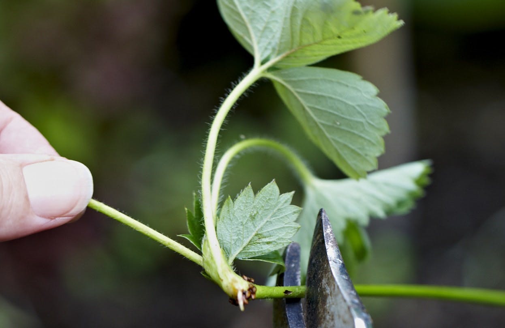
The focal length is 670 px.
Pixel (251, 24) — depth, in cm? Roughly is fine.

16 centimetres.

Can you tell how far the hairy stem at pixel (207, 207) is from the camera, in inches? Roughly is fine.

Close to 5 inches.

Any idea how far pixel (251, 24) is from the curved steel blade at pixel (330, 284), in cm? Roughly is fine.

Just about 7 centimetres.

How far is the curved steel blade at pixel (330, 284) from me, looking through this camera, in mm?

Close to 120 millimetres.

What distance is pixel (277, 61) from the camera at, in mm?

Close to 154 millimetres.

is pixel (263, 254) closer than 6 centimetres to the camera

Nope

